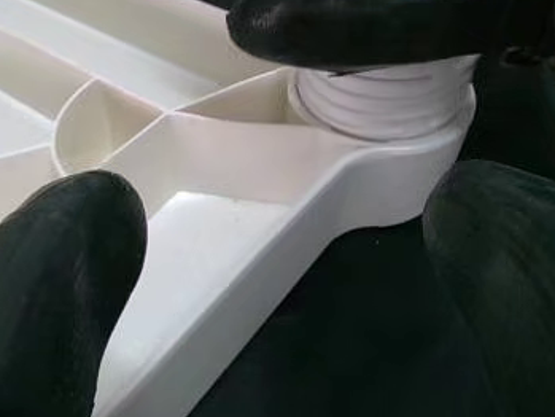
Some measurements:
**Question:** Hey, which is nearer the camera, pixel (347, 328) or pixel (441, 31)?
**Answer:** pixel (441, 31)

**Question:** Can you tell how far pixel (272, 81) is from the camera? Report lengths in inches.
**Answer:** about 7.0 inches

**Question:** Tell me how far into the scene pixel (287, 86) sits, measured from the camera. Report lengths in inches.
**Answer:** about 7.0 inches

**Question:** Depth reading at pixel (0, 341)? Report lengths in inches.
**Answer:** about 2.4 inches

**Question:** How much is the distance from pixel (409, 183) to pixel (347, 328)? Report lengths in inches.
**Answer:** about 1.6 inches

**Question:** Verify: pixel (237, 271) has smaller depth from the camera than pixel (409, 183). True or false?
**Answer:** true

